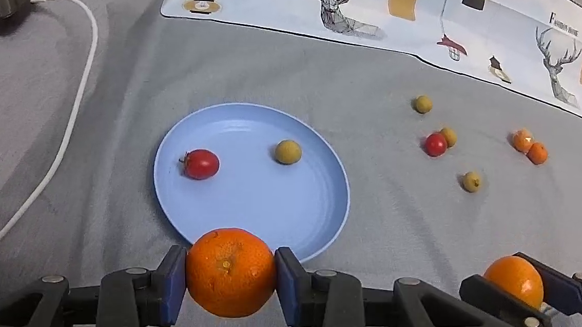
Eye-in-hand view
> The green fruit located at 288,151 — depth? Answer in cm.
I'd estimate 40.6 centimetres.
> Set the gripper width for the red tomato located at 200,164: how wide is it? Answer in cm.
Just about 3.6 centimetres.
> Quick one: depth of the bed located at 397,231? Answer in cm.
Roughly 38.9 centimetres.
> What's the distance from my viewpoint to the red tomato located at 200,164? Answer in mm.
Roughly 372 millimetres from the viewpoint.
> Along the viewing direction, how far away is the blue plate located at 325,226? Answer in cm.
It's about 36.6 centimetres away.
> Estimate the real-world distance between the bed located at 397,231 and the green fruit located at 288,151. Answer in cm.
Best guess: 15.1 centimetres.
